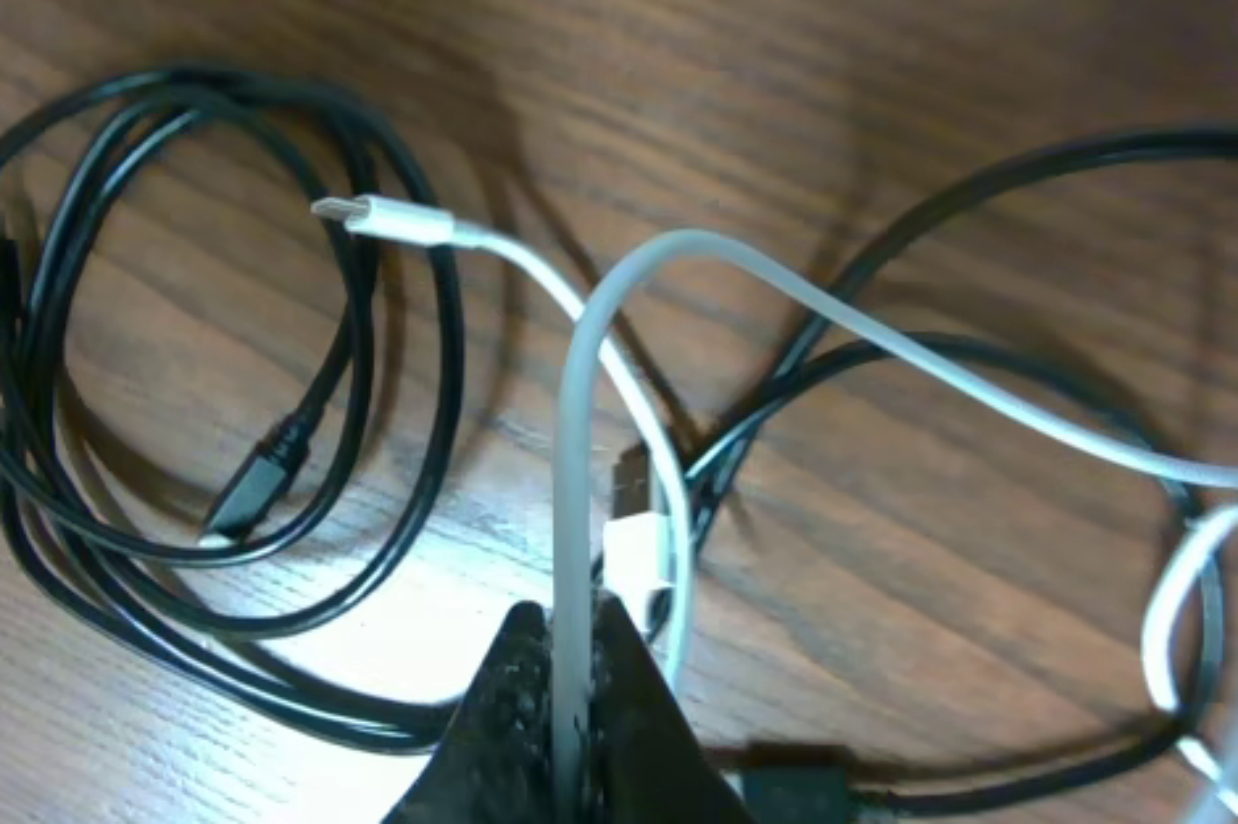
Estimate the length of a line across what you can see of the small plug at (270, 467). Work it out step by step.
Physical size ~ 3.3 cm
Edge pixels: (222, 535), (308, 415)
Apparent size = sqrt((308 - 222)**2 + (535 - 415)**2) = 148 px
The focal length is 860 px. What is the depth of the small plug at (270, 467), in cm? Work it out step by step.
Depth = focal length * physical size / apparent size = 860 * 3.3 / 148 = 19.2 cm
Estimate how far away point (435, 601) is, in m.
0.190
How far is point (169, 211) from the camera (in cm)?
19.1
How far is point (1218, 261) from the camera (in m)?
0.158
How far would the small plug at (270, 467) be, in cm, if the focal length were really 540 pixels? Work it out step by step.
Depth = focal length * physical size / apparent size = 540 * 3.3 / 148 = 12.0 cm
